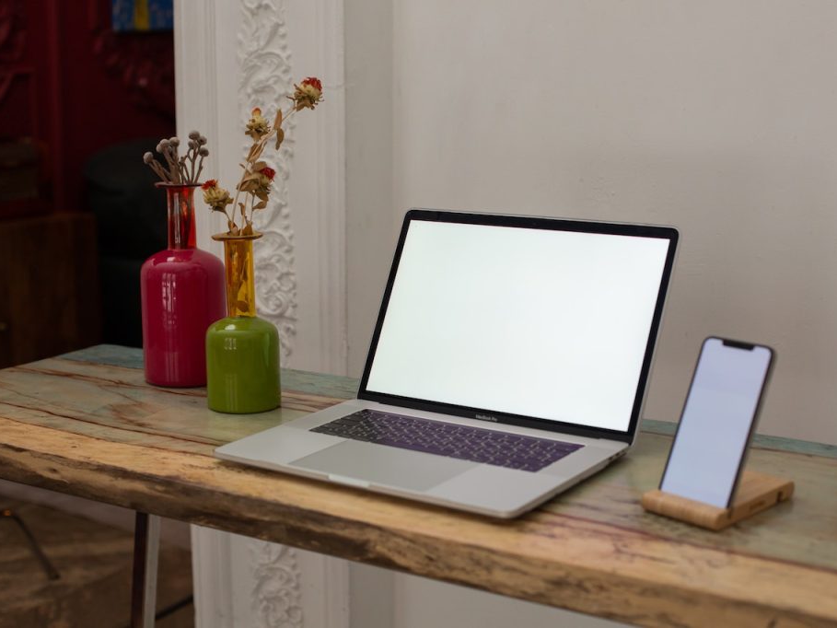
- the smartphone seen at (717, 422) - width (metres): 0.06
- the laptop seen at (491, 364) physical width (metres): 0.29
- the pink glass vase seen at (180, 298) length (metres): 0.21
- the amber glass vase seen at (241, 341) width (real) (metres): 0.07
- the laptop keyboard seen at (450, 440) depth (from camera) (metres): 1.49
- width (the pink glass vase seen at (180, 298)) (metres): 0.09
